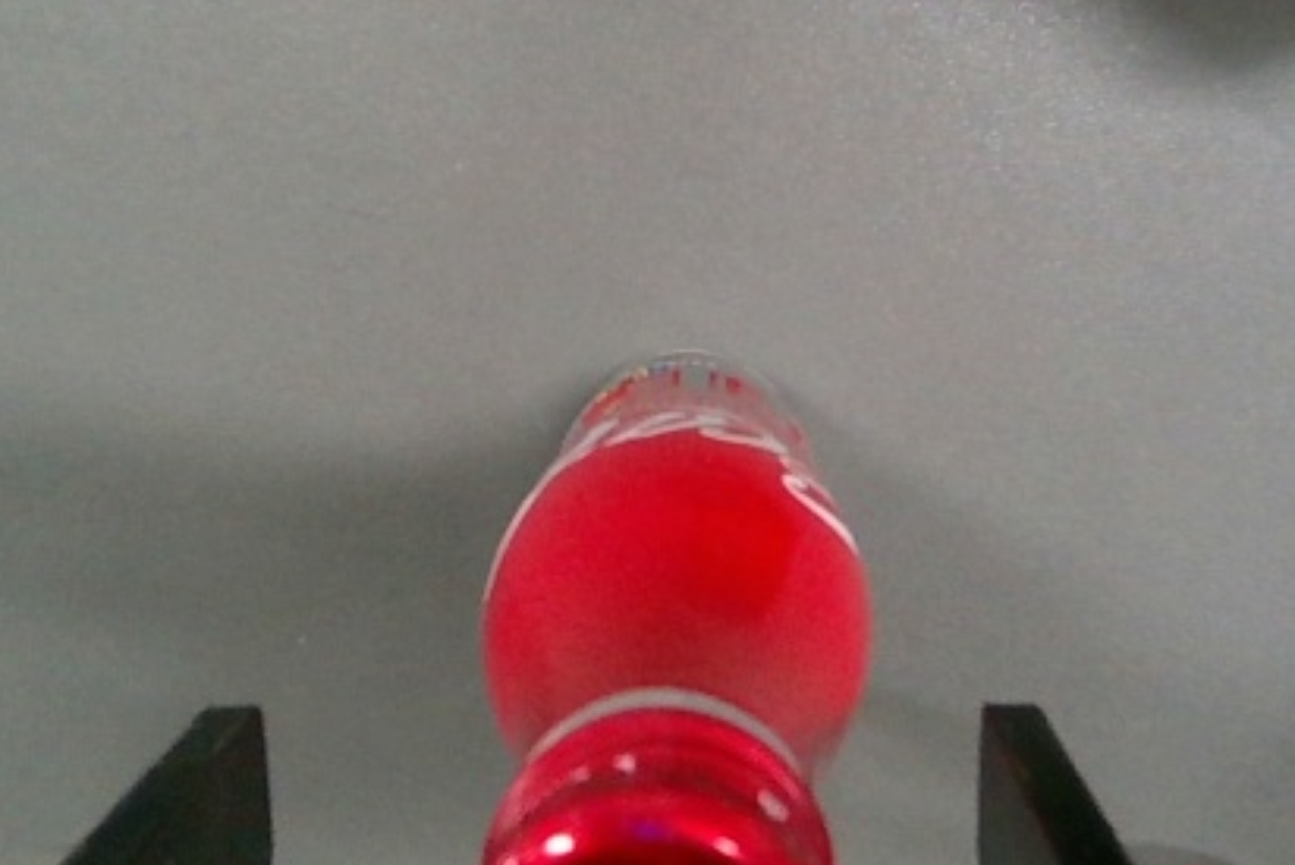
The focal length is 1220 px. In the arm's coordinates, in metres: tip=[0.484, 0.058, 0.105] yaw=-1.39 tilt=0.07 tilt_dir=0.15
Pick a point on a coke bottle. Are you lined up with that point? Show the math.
Coke bottle: pixel (674, 784)
Spot straight below the gripper: (647, 520)
Gap right in the image: about 0.009 m
Gap up in the image: about 0.022 m (as if seen from straight overhead; perspective puts the point's pixel below the landing spot)
Image right, in the arm's axes = (cos(yaw), sin(yaw)) = (cos(-1.39), sin(-1.39)) = (0.180, -0.984)
Image up, in the arm's axes = (-sin(yaw), cos(yaw)) = (0.984, 0.180)
Move = gap right * image right + gap up * image up = 0.009 * (0.180, -0.984) + 0.022 * (0.984, 0.180) = (0.023, -0.005) m
Target = tip + move = (0.484, 0.058) + (0.023, -0.005) = (0.507, 0.053) m
Length of the move = sqrt(0.023^2 + (-0.005)^2) = 0.024 m
Lined up (within 0.02 m)? 0.024 >= 0.02, so no
